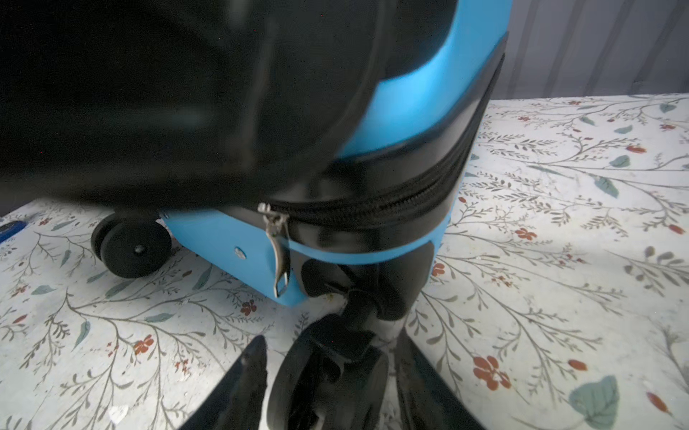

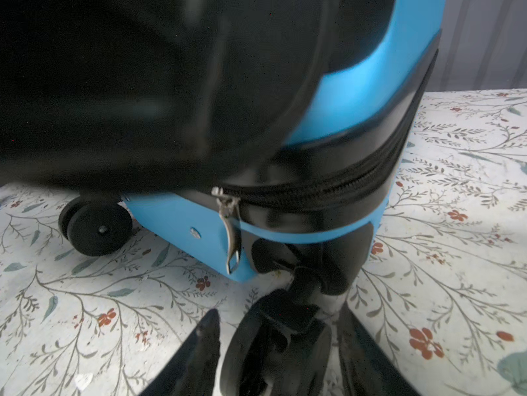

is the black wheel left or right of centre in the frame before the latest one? left
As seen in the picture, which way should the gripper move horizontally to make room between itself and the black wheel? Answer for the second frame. right
